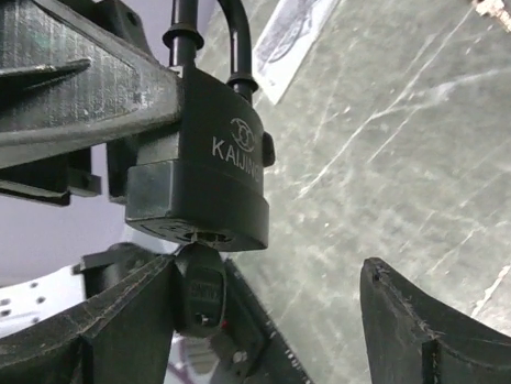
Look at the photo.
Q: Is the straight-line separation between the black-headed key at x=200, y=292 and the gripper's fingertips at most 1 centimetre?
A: nope
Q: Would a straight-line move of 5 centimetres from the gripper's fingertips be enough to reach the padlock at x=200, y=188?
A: yep
